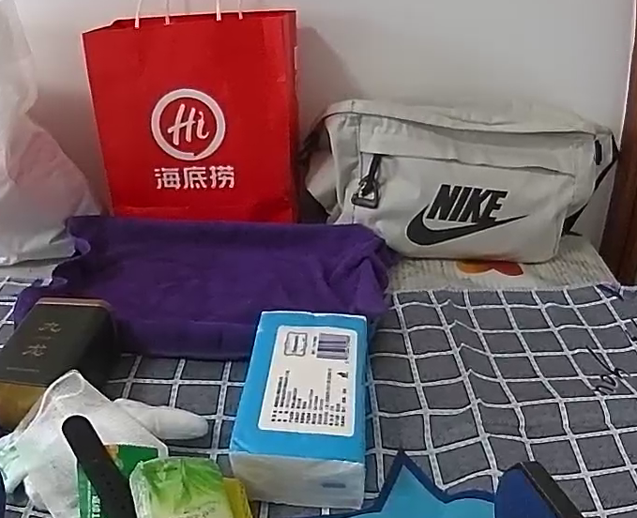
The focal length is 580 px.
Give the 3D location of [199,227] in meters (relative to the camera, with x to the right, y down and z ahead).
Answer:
(-0.142, -0.038, 0.681)

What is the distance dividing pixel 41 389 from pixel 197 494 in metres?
0.158

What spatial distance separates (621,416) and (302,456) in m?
0.297

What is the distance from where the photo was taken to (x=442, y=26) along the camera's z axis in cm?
70.2

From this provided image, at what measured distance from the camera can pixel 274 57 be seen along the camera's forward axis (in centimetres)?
60.0

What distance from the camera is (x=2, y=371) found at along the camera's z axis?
400mm

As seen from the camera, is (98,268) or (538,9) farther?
(538,9)

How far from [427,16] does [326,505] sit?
1.952 ft

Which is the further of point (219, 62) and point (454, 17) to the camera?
point (454, 17)

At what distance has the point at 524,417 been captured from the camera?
1.470ft

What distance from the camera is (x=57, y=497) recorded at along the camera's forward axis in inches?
12.91

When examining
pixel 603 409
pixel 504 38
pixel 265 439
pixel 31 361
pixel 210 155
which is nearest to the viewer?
pixel 265 439

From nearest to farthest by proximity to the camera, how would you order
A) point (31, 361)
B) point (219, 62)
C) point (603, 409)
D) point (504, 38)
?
point (31, 361) → point (603, 409) → point (219, 62) → point (504, 38)

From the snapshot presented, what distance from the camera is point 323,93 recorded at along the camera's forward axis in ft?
2.440

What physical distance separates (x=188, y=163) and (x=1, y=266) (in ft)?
0.896

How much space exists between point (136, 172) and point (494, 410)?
0.479 m

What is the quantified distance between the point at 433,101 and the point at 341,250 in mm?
260

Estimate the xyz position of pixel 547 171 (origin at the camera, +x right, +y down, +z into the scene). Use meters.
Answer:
(0.275, -0.107, 0.651)

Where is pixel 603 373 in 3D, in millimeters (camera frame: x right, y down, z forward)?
(281, 105, 508)

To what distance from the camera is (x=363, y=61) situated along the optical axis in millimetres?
723

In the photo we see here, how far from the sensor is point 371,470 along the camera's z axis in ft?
1.343

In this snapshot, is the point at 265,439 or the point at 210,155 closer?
the point at 265,439

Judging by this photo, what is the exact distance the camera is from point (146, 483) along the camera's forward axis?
1.034 feet
